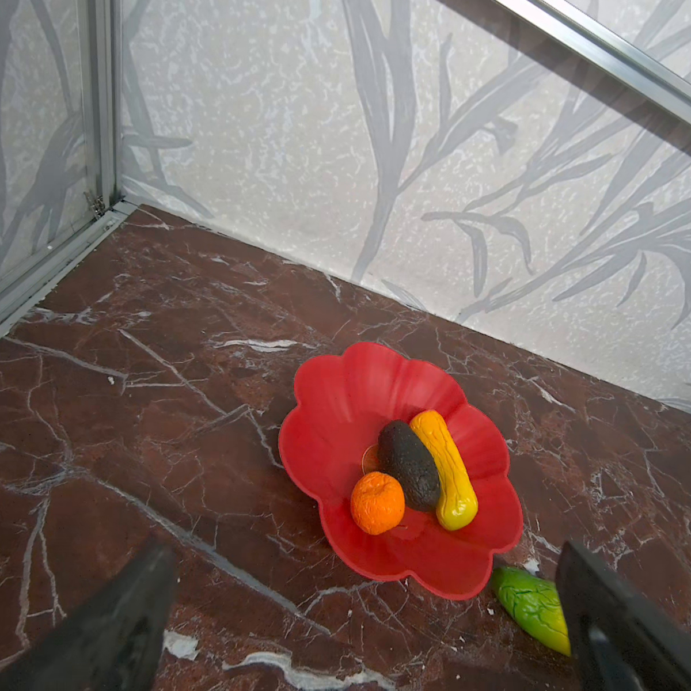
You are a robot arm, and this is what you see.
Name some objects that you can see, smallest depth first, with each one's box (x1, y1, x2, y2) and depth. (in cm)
green yellow vegetable: [490, 567, 570, 656], 33.0 cm
orange tangerine: [351, 472, 405, 535], 33.6 cm
yellow squash: [410, 410, 478, 531], 36.8 cm
dark avocado: [377, 420, 441, 511], 37.4 cm
red bowl: [279, 343, 523, 600], 43.5 cm

